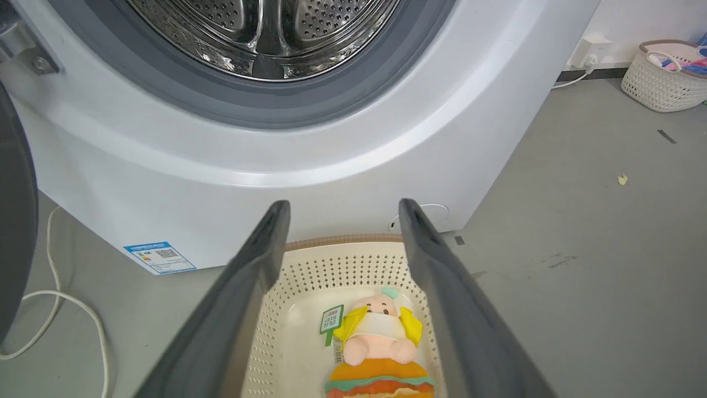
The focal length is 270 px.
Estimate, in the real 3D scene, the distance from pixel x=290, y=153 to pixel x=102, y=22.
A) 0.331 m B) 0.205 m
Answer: B
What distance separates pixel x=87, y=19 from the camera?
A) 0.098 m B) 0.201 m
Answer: B
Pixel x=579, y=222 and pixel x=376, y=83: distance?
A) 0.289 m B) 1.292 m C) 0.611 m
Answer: C
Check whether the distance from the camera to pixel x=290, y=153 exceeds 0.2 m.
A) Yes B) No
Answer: A
